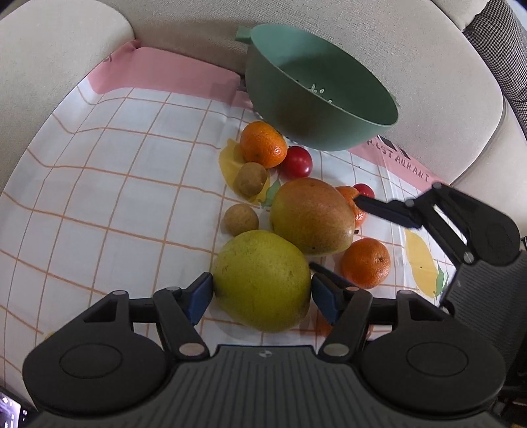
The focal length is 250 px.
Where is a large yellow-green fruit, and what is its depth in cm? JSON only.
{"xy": [260, 274], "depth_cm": 12.4}
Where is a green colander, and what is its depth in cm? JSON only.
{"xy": [288, 60], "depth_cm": 29.0}
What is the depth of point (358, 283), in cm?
20.3
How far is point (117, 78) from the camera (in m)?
0.231
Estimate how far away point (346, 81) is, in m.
0.305
